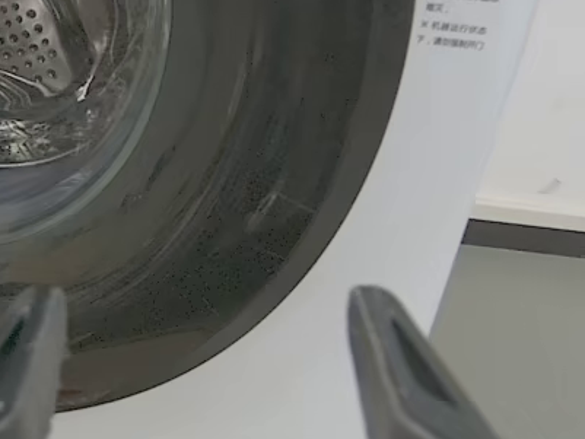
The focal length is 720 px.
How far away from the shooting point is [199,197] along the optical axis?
352mm

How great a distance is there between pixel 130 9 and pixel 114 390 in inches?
8.17

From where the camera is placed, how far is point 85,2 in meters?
0.39

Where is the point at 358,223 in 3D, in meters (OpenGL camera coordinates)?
(0.033, -0.002, -0.389)

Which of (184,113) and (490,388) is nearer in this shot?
(184,113)

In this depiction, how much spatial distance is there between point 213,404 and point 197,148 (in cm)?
20.1

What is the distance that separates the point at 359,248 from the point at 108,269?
13.6 cm

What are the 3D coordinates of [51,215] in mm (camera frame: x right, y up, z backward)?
(-136, 3, -394)

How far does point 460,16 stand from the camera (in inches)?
13.17

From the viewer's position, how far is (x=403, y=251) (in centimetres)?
39.8

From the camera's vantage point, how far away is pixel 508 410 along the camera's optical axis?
2.715 feet

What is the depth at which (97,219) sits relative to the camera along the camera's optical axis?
0.38 meters

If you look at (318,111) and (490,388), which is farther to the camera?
(490,388)

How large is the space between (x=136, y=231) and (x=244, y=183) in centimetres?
7.1

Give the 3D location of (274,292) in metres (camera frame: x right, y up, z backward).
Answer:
(-0.010, -0.036, -0.357)

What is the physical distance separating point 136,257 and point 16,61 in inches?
5.64

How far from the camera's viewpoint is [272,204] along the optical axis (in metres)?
0.34

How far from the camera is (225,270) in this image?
14.23 inches

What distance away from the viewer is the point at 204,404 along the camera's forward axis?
0.47m
